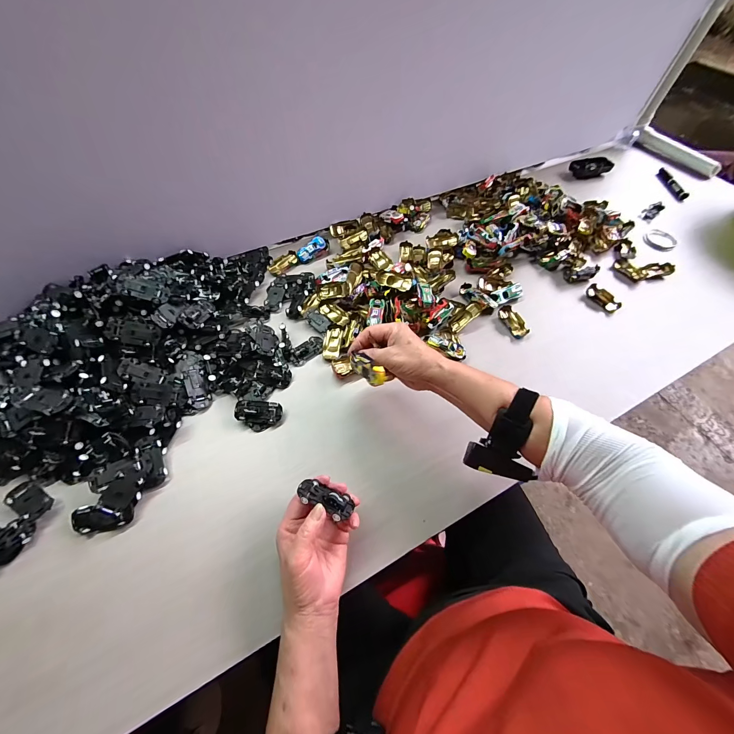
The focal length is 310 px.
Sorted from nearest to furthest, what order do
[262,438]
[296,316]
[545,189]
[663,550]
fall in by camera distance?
[663,550] < [262,438] < [296,316] < [545,189]

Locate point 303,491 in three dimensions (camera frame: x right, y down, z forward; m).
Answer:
(-0.070, 0.138, 0.348)

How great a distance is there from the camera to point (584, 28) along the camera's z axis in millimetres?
712

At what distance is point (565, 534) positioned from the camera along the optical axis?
1015 millimetres

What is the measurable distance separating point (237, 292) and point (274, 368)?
17.3 cm

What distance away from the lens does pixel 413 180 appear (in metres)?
0.714

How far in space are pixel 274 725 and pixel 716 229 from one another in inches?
46.91

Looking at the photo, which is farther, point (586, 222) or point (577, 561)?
point (577, 561)

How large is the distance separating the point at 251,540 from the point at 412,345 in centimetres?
31.1

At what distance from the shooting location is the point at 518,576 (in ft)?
1.626

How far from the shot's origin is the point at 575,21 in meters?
0.707

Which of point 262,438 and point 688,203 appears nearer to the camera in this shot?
point 262,438

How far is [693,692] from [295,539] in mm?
299

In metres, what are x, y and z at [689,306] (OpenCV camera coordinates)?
(0.596, -0.112, 0.579)

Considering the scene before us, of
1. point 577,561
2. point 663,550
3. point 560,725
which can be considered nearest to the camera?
point 560,725

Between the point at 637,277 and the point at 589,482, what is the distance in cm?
52.7

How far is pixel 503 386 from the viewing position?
0.350m

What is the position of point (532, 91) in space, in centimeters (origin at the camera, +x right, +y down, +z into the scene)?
(39.4, -65.7, 74.8)

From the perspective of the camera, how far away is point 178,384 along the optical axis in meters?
0.458

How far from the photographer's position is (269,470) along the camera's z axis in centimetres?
42.4

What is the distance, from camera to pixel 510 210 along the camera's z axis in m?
0.652

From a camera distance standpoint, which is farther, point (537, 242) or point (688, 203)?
point (688, 203)

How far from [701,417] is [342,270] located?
1634 mm
